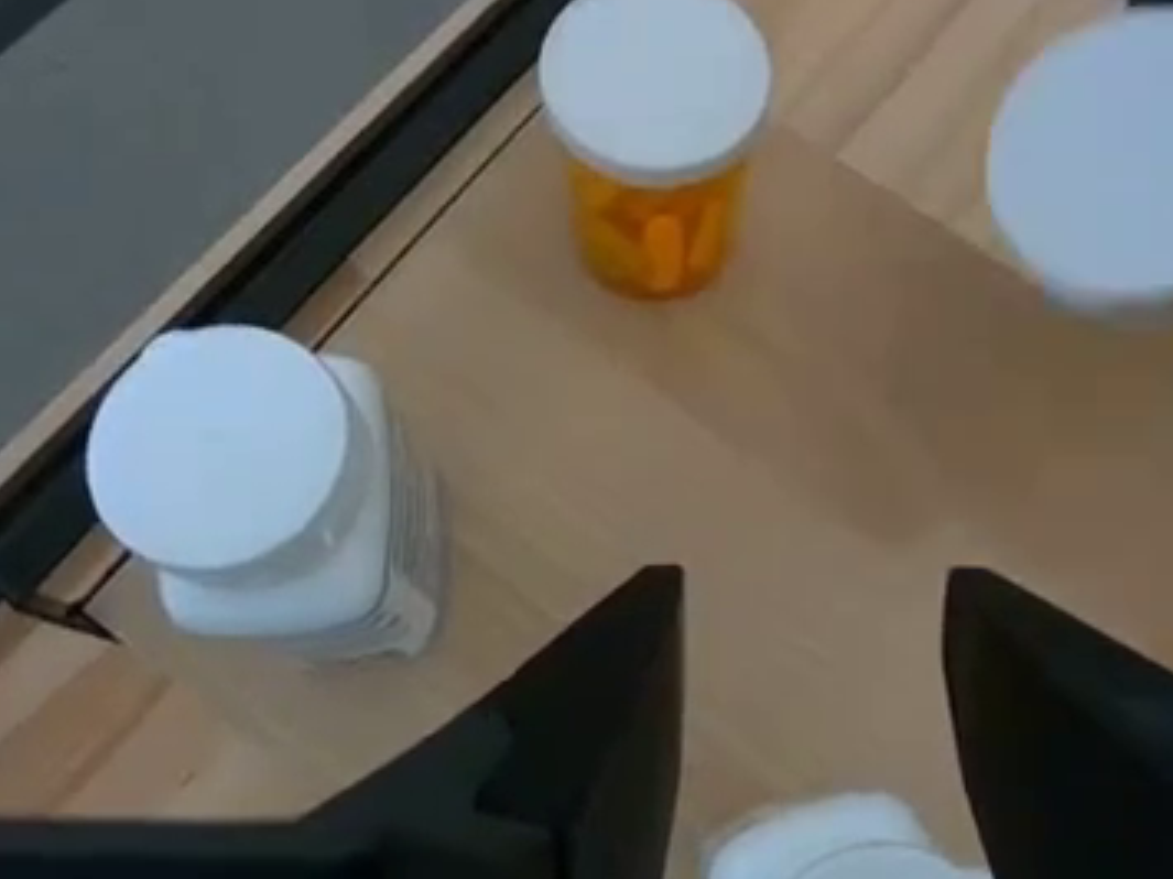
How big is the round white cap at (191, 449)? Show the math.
Real size ≈ 3.8 cm
Edges: (87, 449), (345, 449)
Size in pixels = 345 − 87 = 258 px
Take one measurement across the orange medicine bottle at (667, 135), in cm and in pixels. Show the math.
Real size ≈ 3.8 cm
Edges: (556, 135), (755, 135)
Size in pixels = 755 − 556 = 199 px
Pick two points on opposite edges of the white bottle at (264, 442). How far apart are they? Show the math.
Real size ≈ 5.3 cm
Edges: (264, 332), (264, 642)
Size in pixels = 642 − 332 = 310 px
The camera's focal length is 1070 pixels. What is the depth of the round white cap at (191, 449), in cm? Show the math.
Distance from the camera = focal length × real size / size in pixels = 1070 × 3.8 / 258 = 15.8 cm
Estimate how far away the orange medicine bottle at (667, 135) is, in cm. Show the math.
Distance from the camera = focal length × real size / size in pixels = 1070 × 3.8 / 199 = 20.4 cm
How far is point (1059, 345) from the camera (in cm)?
27.0
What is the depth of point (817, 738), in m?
0.23
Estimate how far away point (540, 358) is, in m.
0.26
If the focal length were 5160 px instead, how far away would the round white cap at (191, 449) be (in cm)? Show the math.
Distance from the camera = focal length × real size / size in pixels = 5160 × 3.8 / 258 = 76.0 cm
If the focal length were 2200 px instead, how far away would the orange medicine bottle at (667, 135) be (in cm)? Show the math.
Distance from the camera = focal length × real size / size in pixels = 2200 × 3.8 / 199 = 42.0 cm
